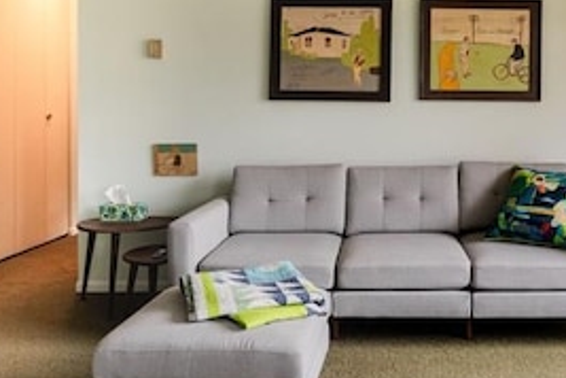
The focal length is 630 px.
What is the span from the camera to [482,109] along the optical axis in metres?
3.71

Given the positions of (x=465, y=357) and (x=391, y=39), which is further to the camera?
(x=391, y=39)

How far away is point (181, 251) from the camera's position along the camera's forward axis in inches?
121

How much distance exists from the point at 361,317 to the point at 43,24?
12.4 feet

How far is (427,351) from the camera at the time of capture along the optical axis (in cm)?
298

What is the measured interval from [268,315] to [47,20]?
4.16m

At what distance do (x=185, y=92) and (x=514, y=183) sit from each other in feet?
6.86

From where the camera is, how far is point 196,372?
6.71 ft

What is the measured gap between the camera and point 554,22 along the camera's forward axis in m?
3.58

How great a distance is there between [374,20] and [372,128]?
0.67 metres

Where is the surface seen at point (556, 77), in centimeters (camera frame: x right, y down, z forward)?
(170, -69, 361)

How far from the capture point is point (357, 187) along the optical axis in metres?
3.65

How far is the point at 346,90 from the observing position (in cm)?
384

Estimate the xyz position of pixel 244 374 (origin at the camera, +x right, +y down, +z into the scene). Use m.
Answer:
(-0.10, 0.56, 2.02)

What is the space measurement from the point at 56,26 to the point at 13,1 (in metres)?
0.57

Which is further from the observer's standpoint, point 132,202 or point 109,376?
point 132,202

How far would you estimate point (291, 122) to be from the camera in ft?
13.0

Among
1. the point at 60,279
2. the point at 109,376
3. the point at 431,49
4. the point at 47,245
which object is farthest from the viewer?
the point at 47,245

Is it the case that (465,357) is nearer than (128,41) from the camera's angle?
Yes

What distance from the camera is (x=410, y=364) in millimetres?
2845

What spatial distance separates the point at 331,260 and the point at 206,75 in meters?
1.56

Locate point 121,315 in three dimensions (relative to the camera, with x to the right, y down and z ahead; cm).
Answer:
(-85, 69, 379)

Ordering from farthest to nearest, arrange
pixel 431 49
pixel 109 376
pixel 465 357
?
pixel 431 49, pixel 465 357, pixel 109 376
